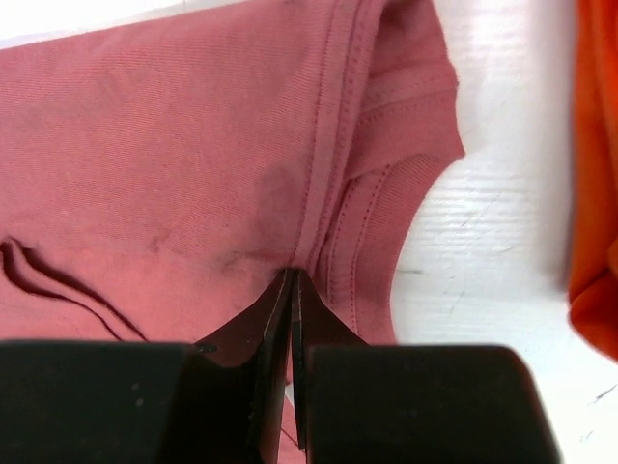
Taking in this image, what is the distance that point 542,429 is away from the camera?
31mm

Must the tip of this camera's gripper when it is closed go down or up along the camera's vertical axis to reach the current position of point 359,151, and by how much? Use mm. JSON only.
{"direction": "up", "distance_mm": 44}

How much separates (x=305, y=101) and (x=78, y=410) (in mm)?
101

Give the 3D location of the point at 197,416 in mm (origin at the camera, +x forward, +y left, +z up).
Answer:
(33, 10, -16)

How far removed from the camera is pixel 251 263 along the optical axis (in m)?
0.15

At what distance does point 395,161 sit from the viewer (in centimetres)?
12.1

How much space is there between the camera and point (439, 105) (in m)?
0.11

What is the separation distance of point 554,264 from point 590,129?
4.9 centimetres

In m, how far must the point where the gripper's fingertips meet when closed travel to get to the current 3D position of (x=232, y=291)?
0.03

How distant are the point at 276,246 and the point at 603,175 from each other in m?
0.10

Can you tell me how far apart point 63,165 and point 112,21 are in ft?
0.18

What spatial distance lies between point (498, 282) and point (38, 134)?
17.7 centimetres

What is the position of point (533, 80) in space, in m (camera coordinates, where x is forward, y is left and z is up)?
(0.106, -0.064, 0.045)

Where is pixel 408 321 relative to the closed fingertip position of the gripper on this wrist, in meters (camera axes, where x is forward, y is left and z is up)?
(0.001, -0.046, -0.017)

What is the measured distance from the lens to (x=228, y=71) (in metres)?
0.11

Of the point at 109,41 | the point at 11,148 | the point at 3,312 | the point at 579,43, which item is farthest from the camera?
the point at 3,312

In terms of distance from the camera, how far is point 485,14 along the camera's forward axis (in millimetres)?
101

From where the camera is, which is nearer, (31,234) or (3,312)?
(31,234)

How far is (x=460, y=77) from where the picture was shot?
0.11 metres

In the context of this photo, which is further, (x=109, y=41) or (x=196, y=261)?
(x=196, y=261)

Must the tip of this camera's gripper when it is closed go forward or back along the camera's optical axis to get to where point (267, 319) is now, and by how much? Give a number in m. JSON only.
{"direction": "back", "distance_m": 0.053}

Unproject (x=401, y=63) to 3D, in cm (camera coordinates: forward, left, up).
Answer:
(10.8, -2.6, 5.0)

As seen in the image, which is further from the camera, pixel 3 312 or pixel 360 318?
pixel 3 312

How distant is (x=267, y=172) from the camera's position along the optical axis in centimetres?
12.6

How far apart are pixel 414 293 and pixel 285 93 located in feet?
0.28

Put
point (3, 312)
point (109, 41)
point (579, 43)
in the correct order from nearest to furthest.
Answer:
point (579, 43), point (109, 41), point (3, 312)

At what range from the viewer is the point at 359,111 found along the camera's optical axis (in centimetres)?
11.5
